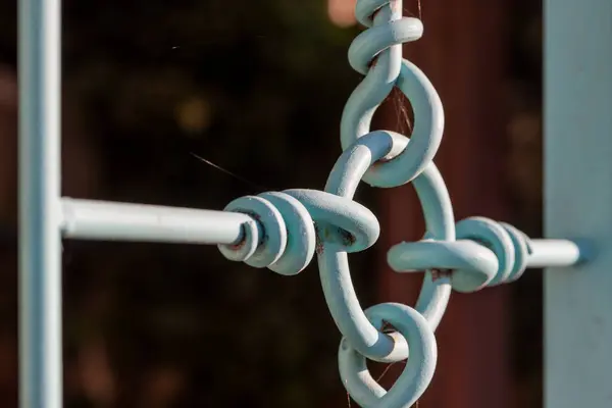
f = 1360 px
Depth-wise, which is further back, the spot at (502, 257) or the thin metal rod seen at (149, 222)? Answer: The spot at (502, 257)
Taking the spot at (46, 201) as the reference, how far behind it is the wire spiral wrap seen at (296, 227) in depth? I need it in inches. Answer: 2.7 inches
Please report the distance between the lens and the spot at (43, 243). I need it in inches. Answer: 12.9 inches
